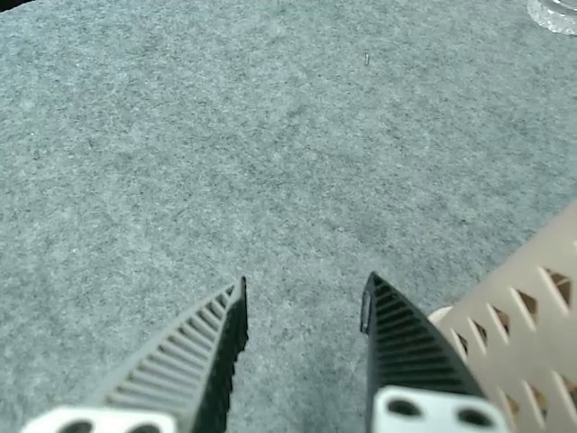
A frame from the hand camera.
Determine whether the surface at column 35, row 128 is positioned farther from the camera than the surface at column 515, row 25.
a. No
b. Yes
=> a.
Find the depth of the surface at column 250, row 152.
a. 39 centimetres
b. 21 centimetres
c. 11 centimetres
d. 6 centimetres
=> b.
From this vantage point, how far off is the surface at column 57, row 284?
a. 10 centimetres
b. 27 centimetres
c. 43 centimetres
d. 17 centimetres
=> d.
I'm checking: the surface at column 123, row 77 further than 10 centimetres from the camera?
a. Yes
b. No
=> a.
Is the separation between the surface at column 452, row 105 and the camera under 10 centimetres?
a. No
b. Yes
=> a.
what is distance of the surface at column 272, row 96 to the camera
a. 6 centimetres
b. 12 centimetres
c. 22 centimetres
d. 3 centimetres
=> c.
